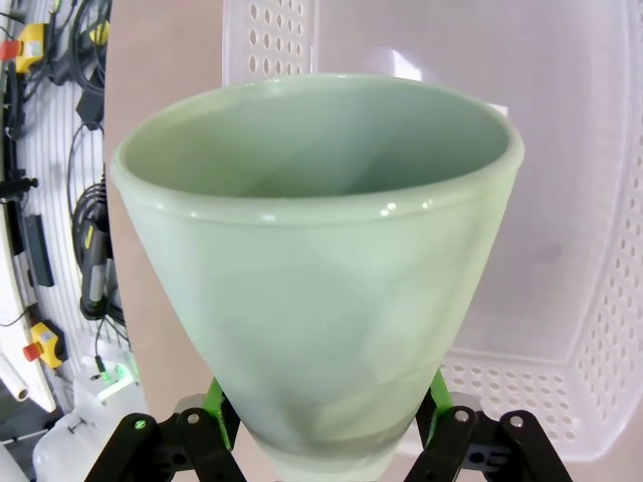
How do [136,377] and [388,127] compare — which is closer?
[388,127]

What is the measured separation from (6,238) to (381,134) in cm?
83.3

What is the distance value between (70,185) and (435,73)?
0.598 m

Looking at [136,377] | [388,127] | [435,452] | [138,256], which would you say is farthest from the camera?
[136,377]

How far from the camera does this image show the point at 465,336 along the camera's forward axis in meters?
0.225

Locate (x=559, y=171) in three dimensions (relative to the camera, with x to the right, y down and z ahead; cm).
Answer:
(14.0, -4.9, 17.9)

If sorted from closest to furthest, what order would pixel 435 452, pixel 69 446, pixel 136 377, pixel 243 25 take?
pixel 435 452 < pixel 243 25 < pixel 69 446 < pixel 136 377

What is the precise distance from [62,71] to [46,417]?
86.4cm

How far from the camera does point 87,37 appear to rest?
39.5cm

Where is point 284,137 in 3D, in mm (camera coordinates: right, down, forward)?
(-11, -36, 106)

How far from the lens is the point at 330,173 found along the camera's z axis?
0.113 m

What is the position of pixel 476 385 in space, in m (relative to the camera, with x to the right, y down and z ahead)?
(0.109, 0.091, 0.229)

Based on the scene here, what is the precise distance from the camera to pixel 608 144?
0.163 meters

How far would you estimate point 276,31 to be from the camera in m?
0.151

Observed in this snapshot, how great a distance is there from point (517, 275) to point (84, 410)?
2.060 ft

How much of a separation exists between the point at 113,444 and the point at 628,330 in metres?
0.240

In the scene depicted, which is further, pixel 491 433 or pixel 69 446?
pixel 69 446

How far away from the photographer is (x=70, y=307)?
609mm

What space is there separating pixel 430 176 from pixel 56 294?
78.7cm

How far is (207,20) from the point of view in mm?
223

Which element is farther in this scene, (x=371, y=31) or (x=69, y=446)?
(x=69, y=446)

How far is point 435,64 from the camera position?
0.615 ft

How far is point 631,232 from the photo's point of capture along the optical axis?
0.166 m
